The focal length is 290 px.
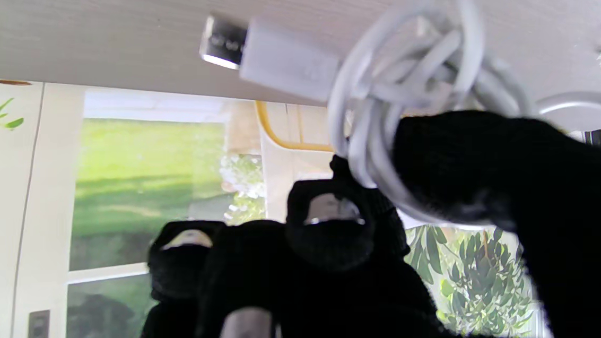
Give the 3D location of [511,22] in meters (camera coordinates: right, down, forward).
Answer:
(0.166, -0.116, 0.226)

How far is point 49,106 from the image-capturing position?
32.1cm

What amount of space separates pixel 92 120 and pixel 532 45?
0.47 meters

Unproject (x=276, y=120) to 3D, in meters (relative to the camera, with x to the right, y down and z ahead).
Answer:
(-0.036, -0.072, 0.434)

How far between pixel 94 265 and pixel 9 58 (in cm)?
21.0

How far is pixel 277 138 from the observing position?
1.408ft

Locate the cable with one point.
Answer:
[406, 83]

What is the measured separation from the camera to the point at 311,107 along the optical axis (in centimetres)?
46.5

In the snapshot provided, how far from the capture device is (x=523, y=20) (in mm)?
225

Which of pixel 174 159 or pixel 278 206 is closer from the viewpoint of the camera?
pixel 174 159

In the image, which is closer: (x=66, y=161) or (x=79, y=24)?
(x=79, y=24)

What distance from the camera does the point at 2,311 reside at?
0.878 feet

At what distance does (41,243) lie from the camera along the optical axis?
291mm

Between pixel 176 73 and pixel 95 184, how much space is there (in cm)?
15.5

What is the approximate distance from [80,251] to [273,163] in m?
0.24

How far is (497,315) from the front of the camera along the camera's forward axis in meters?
0.65

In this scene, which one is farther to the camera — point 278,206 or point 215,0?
point 278,206

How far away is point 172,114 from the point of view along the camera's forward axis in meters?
0.37
